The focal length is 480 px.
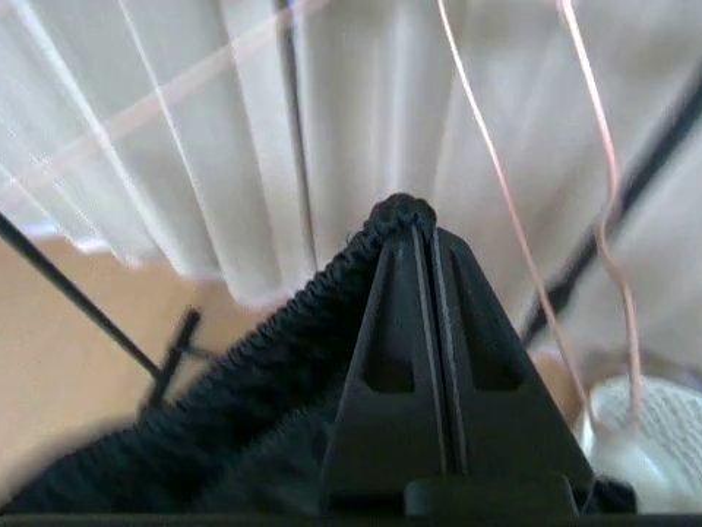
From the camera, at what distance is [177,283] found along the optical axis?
1.451m

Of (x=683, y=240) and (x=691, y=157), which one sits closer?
(x=691, y=157)

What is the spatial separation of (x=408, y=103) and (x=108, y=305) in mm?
1141

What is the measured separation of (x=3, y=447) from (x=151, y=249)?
604 mm

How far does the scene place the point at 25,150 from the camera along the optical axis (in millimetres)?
1141

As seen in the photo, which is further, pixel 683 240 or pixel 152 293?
pixel 152 293

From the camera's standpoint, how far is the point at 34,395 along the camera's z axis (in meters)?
1.275

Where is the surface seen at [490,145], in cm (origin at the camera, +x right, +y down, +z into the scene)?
(20.8, -17.5, 68.8)

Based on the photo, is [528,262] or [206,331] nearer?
[528,262]

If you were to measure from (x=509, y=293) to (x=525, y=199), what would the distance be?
36.9 centimetres

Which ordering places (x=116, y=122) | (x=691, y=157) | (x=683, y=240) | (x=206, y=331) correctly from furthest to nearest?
1. (x=206, y=331)
2. (x=116, y=122)
3. (x=683, y=240)
4. (x=691, y=157)

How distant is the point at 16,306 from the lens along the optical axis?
4.677 feet

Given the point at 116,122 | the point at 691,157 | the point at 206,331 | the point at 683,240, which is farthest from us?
the point at 206,331

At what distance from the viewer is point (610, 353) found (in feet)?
3.726

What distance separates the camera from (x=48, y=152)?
1.119 m

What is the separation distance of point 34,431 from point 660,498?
5.018ft

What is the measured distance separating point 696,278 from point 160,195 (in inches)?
44.01

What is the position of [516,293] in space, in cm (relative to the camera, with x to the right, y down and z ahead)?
(38.5, 6.9, 107.1)

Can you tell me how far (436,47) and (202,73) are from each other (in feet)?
1.283

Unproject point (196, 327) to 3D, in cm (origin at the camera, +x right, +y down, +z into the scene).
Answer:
(-42.7, 17.7, 136.8)

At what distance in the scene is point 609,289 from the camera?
3.008 feet

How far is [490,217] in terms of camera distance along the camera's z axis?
0.794m

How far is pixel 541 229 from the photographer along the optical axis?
2.905 ft
